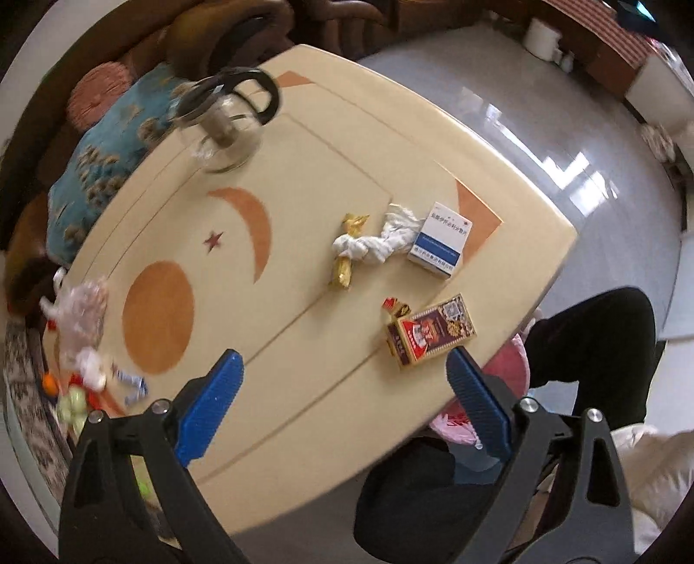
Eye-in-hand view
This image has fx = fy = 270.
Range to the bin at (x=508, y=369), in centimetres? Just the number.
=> 53.0
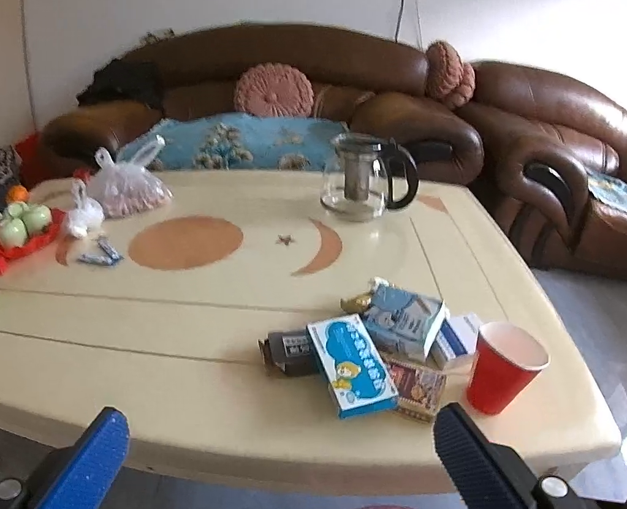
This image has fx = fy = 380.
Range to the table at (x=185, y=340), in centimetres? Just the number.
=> 43.8
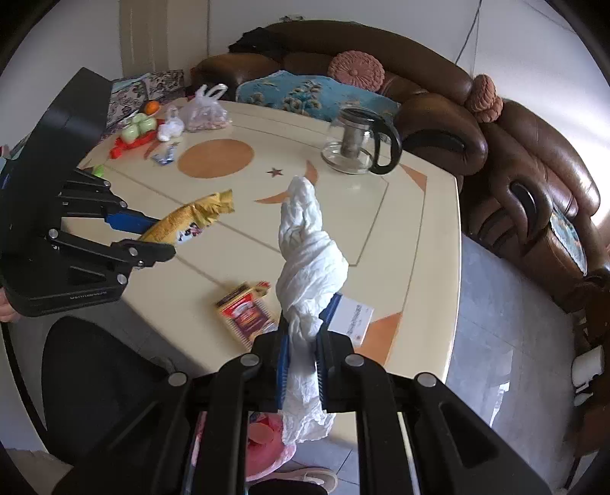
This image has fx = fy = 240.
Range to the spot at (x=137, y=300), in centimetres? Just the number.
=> 30.5
